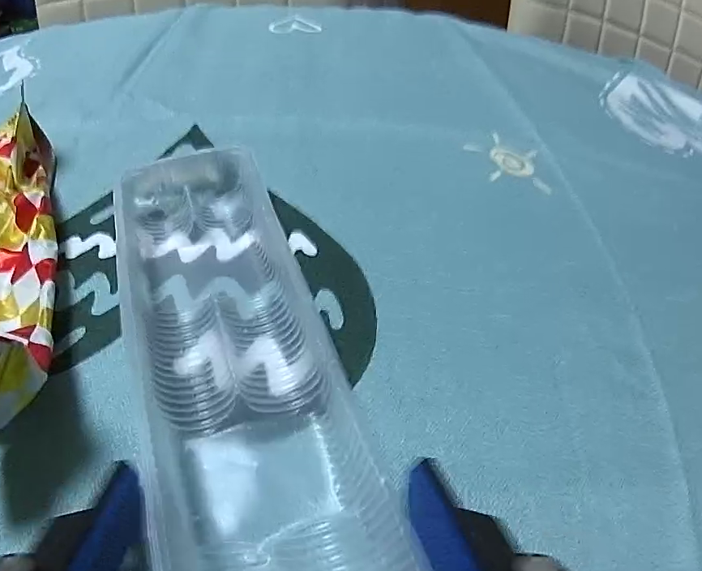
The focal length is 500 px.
closest between the spot at pixel (625, 224) and the spot at pixel (467, 344):
The spot at pixel (467, 344)
deeper object, the spot at pixel (365, 156) vs the spot at pixel (576, 472):
The spot at pixel (365, 156)
estimated 3D distance, the spot at pixel (467, 344) to the spot at pixel (365, 156):
110 mm
